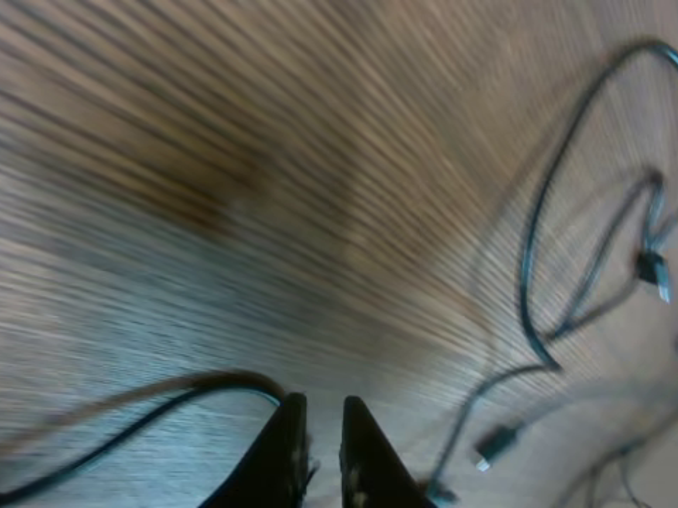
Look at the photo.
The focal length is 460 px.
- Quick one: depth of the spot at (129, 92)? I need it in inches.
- 3.1 in
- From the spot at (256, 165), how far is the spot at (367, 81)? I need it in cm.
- 3.2 cm
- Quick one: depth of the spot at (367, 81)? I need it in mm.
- 104 mm
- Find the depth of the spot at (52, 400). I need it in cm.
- 9.9 cm
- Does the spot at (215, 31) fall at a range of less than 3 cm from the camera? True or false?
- False
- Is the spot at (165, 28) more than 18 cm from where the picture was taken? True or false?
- False
